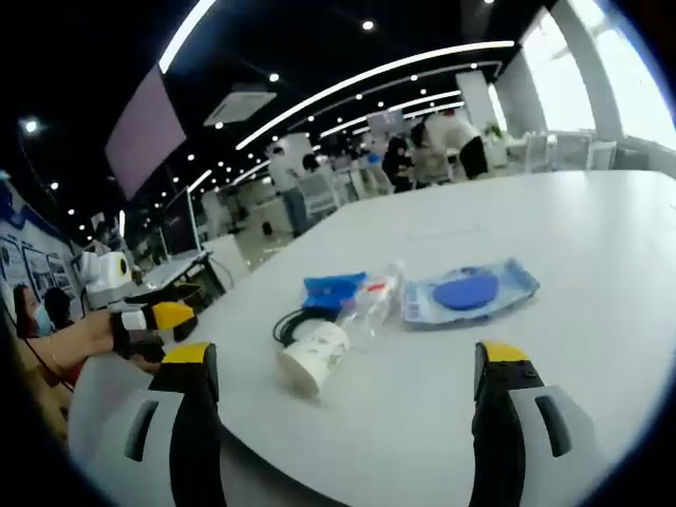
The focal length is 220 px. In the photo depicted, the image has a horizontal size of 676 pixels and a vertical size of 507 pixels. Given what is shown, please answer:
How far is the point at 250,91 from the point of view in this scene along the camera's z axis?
2.398m

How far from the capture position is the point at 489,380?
0.065 meters

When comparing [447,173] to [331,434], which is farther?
[447,173]

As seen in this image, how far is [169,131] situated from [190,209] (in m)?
0.288

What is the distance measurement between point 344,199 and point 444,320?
3123mm

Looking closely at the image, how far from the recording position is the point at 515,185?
0.686 m

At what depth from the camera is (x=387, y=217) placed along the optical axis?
829 millimetres

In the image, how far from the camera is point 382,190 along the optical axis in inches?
110.68

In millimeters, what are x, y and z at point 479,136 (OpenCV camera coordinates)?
(1437, -1187, 1827)

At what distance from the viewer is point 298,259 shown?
722mm

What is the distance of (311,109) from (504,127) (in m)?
4.967

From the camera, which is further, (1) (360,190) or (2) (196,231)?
(1) (360,190)

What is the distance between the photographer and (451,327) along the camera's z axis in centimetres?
26.4

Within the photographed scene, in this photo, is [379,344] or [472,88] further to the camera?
[472,88]

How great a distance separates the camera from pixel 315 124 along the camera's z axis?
5.410 meters

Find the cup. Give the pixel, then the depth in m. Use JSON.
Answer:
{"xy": [314, 357], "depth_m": 0.233}

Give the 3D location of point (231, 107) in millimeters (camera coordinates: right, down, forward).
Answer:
(-1635, -2101, 2528)

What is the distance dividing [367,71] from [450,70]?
2.326 metres

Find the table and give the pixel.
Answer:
(549, 211)
